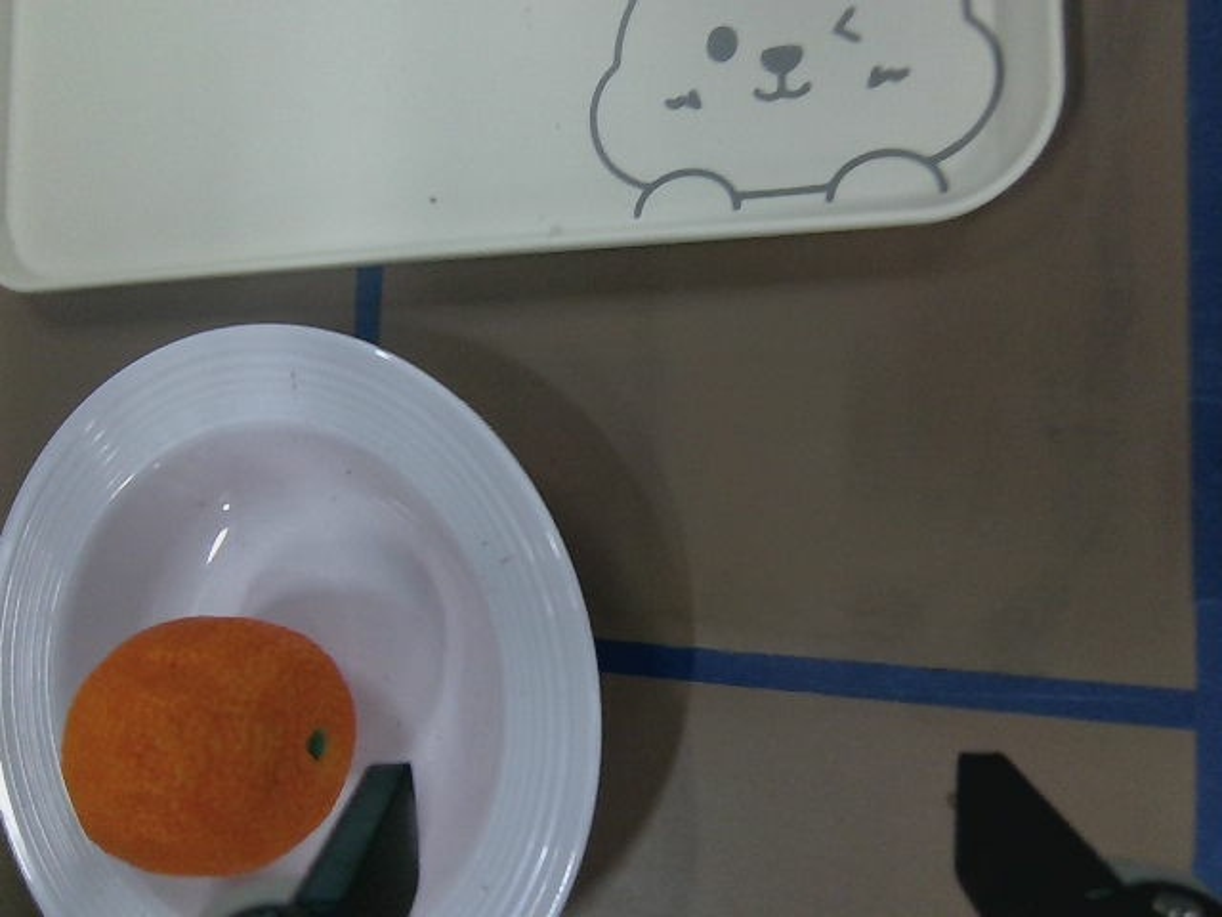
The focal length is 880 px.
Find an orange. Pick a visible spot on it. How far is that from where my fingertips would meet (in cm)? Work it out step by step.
Where the fingertips would meet: at (682, 784), depth ~ 16.0 cm
Orange: at (207, 744), depth ~ 22.7 cm
Ahead = object depth - fingertip depth = 22.7 - 16.0 = 6.7 cm
Right of the fingertips ~ -11.8 cm
Down from the fingertips ~ 1.5 cm
Straight-line distance = sqrt(ahead**2 + right**2 + down**2) = sqrt(6.7**2 + (-11.8)**2 + 1.5**2) = 13.7 cm
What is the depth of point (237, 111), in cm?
31.0
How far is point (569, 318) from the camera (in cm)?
27.0
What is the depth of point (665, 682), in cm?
25.6
